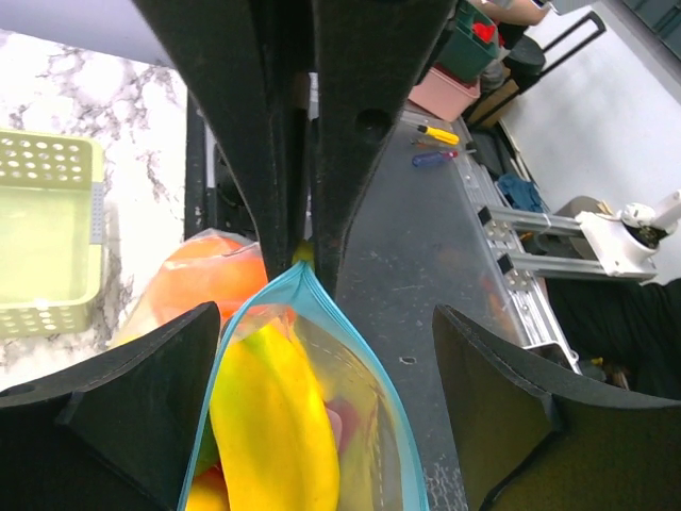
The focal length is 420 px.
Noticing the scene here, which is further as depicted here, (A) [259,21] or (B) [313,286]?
(B) [313,286]

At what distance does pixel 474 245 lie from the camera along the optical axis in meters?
0.765

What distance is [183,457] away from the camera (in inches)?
4.56

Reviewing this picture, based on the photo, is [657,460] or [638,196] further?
[638,196]

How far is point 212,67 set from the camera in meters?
0.078

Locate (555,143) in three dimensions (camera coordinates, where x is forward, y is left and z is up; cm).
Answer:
(235.5, -120.5, 66.8)

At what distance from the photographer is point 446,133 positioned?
0.893m

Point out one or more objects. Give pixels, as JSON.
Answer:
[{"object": "banana", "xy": [271, 416]}]

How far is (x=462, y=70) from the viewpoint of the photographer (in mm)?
915

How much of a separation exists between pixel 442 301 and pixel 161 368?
1.938 feet

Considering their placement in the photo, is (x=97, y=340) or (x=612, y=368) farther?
(x=612, y=368)

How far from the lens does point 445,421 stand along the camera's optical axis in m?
0.544

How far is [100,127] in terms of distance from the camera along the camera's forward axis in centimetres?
58.1

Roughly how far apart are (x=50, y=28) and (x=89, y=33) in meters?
0.052

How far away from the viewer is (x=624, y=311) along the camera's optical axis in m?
0.924

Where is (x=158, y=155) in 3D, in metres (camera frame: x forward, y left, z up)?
(0.593, 0.266, 0.150)

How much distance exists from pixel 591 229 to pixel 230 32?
0.962 meters

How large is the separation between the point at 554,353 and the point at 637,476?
70.0 centimetres
